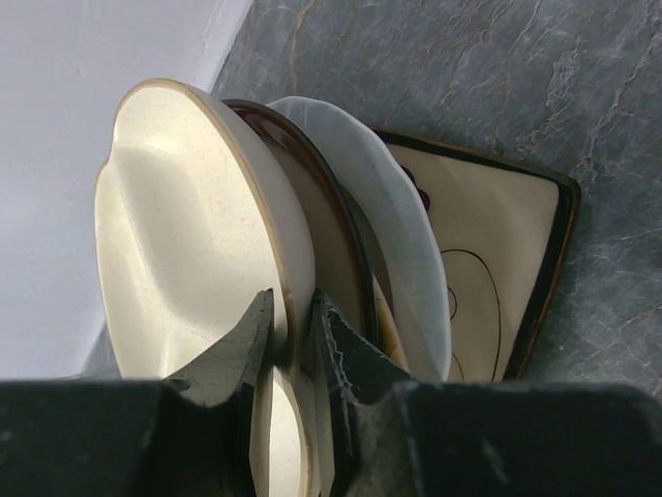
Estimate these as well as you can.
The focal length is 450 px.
Operator: Which of these is closer to the viewer: the point at (269, 124) or the point at (48, 146)?
Robot: the point at (269, 124)
Operator: Which of these is closer to the viewer: the point at (651, 40) or the point at (157, 371)?
Robot: the point at (651, 40)
Operator: Which of these is closer to the viewer: the point at (529, 377) or the point at (205, 373)?
Robot: the point at (205, 373)
Operator: How far off is the point at (459, 214) from whoever took this picture?
Robot: around 200 millimeters
Operator: What distance is there between the point at (205, 373) and the point at (651, 40)?
Robot: around 179 millimeters
